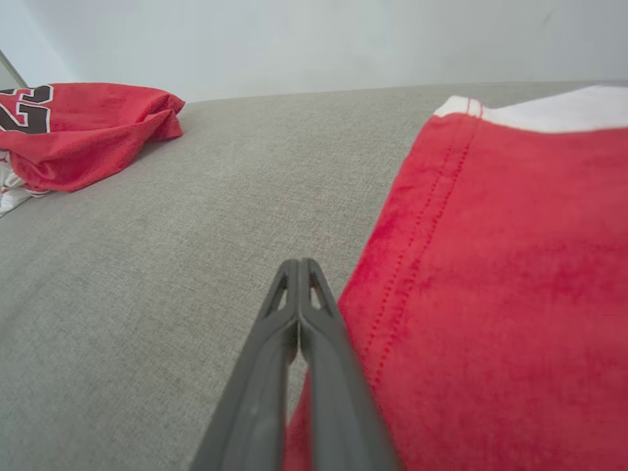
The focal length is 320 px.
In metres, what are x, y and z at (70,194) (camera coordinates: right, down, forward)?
(-0.249, -0.042, 0.322)

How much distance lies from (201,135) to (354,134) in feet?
0.569

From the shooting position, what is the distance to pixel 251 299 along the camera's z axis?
5.86 inches

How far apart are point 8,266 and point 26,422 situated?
7.19 inches

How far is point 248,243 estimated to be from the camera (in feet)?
0.584

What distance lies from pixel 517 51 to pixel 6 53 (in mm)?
1187

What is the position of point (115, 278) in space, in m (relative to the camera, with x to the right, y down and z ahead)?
(-0.124, 0.026, 0.194)

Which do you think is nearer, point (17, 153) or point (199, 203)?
point (199, 203)

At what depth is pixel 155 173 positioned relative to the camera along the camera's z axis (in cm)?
28.7

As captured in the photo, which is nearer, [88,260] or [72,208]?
[88,260]

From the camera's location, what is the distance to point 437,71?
18.10 inches

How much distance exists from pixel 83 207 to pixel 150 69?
608 mm

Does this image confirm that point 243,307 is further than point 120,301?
No

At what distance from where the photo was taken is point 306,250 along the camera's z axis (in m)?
0.160

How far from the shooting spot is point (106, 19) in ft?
2.357

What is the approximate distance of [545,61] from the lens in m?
0.390

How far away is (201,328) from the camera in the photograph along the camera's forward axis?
0.146 metres
